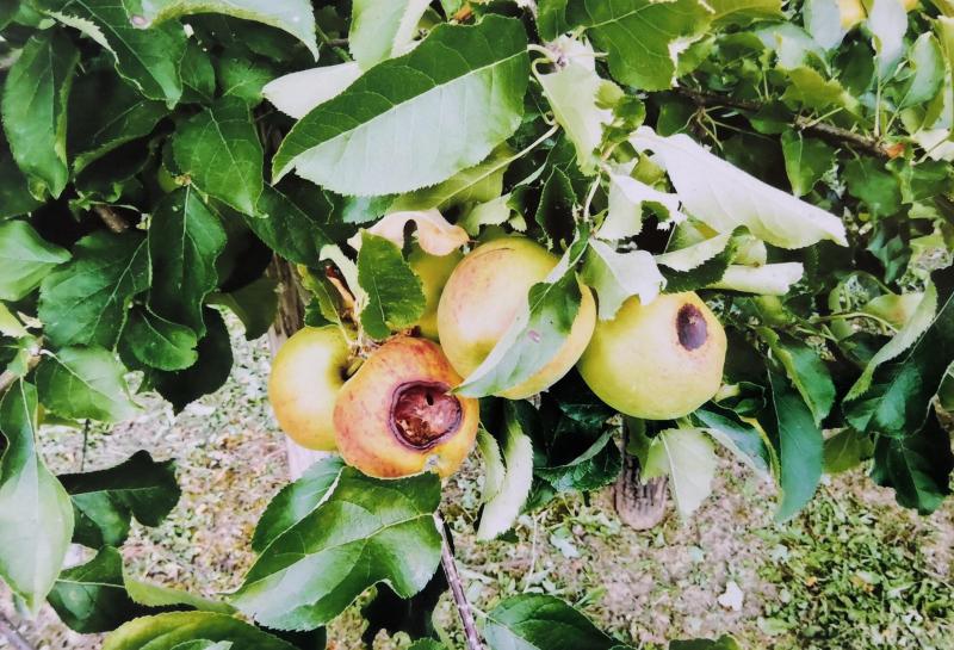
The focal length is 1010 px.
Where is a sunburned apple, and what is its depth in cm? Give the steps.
Position in the image: (500, 304)
Endpoints: (457, 266), (570, 367)
Size in pixels = sqrt((570 - 457)**2 + (367 - 266)**2) = 152 px
Actual size ~ 6.3 cm
Distance = focal length * actual size / size in pixels = 1010 * 6.3 / 152 = 41.9 cm
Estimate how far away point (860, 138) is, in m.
0.62
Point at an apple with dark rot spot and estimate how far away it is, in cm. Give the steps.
Position in the image: (404, 413)
Endpoints: (336, 438), (476, 400)
Size in pixels = sqrt((476 - 336)**2 + (438 - 400)**2) = 145 px
Actual size ~ 6.5 cm
Distance = focal length * actual size / size in pixels = 1010 * 6.5 / 145 = 45.3 cm
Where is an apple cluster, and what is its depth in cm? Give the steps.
Position in the image: (458, 340)
Endpoints: (272, 397), (719, 326)
Size in pixels = sqrt((719 - 272)**2 + (397 - 326)**2) = 453 px
Actual size ~ 19.9 cm
Distance = focal length * actual size / size in pixels = 1010 * 19.9 / 453 = 44.4 cm
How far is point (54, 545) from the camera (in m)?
0.50
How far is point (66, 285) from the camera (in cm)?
55.6
